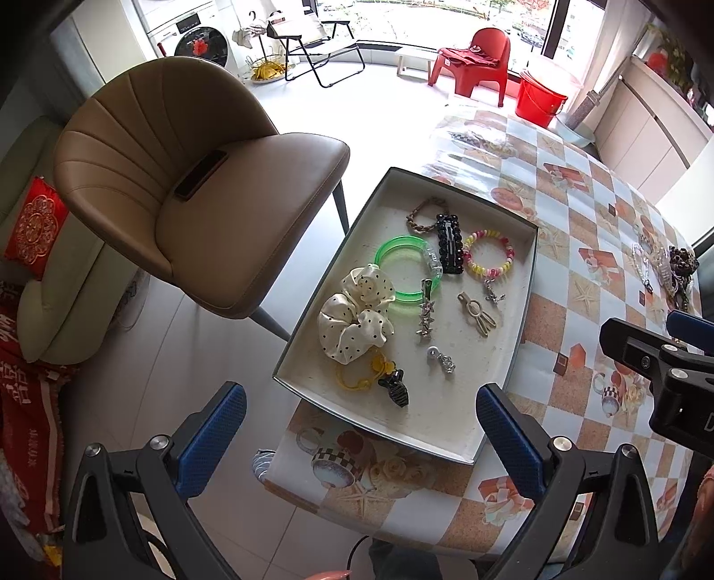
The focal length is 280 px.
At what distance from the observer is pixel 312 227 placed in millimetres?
1008

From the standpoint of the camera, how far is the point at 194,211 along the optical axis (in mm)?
525

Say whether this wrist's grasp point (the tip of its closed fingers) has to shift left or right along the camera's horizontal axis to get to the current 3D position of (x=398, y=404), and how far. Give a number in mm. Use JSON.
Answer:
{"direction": "right", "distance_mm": 37}

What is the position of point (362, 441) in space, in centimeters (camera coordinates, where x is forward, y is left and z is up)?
(25.1, -0.2, -13.5)

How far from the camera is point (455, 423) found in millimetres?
253

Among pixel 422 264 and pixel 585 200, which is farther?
pixel 585 200

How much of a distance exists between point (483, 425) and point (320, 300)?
21.4 cm

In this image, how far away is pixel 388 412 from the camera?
26.0 cm

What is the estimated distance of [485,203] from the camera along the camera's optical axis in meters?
0.305

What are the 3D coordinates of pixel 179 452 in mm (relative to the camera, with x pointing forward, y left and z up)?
(60, 54, -44)

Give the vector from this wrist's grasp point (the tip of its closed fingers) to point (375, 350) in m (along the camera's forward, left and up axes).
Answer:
(0.146, -0.015, -0.011)

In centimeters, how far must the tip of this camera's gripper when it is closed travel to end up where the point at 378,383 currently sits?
14.5

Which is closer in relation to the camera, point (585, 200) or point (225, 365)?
point (585, 200)

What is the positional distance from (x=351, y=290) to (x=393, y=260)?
0.072m

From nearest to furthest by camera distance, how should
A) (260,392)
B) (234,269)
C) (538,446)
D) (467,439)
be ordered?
(538,446), (467,439), (234,269), (260,392)

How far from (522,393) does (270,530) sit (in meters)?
0.940

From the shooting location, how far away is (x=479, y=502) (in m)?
0.216

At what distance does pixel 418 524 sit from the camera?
0.211 metres

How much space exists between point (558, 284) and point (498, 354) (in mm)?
140

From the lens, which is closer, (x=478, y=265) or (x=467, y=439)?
(x=467, y=439)

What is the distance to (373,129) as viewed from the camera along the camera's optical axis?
1.210 metres

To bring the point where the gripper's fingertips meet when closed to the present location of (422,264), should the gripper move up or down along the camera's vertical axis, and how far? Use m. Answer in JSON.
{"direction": "up", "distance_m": 0.082}

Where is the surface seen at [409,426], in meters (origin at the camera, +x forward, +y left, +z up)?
(0.255, -0.049, -0.121)

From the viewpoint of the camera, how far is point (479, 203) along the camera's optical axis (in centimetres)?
30.9

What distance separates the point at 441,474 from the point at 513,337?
16.2 cm

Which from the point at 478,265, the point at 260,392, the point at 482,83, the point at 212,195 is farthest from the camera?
the point at 482,83

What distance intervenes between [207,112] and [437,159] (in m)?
0.591
